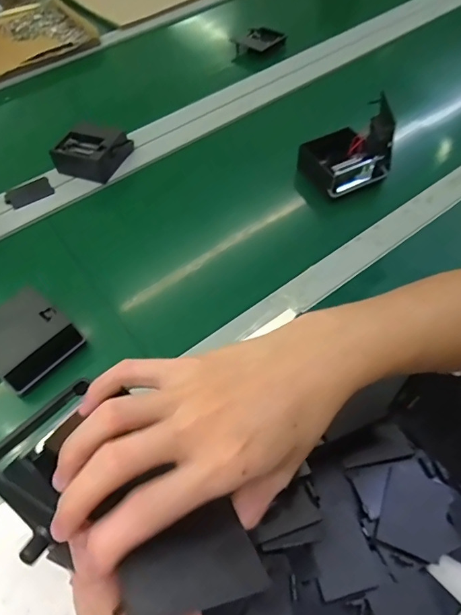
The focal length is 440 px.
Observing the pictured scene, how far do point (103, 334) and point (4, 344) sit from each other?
2.033 feet

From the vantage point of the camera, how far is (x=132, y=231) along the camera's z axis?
994mm

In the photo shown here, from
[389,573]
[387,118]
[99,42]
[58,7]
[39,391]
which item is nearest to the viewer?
[389,573]

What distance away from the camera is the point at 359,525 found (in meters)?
0.36

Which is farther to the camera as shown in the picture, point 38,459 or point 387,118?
point 387,118

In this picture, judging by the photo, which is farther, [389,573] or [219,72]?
[219,72]

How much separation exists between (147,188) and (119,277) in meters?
0.24

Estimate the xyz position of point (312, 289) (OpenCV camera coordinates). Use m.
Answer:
(0.094, -0.020, 0.506)

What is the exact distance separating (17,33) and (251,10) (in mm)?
740

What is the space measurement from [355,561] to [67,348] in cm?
33.7

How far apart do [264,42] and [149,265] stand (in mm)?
531

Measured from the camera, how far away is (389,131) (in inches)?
24.36

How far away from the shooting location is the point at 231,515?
0.25 metres

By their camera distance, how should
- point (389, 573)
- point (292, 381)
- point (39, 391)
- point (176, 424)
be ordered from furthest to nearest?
point (39, 391) → point (389, 573) → point (292, 381) → point (176, 424)

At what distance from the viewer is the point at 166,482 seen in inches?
7.75

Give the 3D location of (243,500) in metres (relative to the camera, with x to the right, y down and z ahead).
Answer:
(0.007, 0.108, 0.246)

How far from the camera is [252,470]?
20.6 cm

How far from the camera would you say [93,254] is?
39.44 inches

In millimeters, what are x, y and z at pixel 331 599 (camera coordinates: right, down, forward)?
(74, 216, 329)

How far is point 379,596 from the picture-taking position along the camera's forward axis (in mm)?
330

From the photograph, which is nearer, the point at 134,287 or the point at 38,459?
the point at 38,459

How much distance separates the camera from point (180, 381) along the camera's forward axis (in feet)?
0.76

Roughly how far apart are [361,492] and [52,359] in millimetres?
328
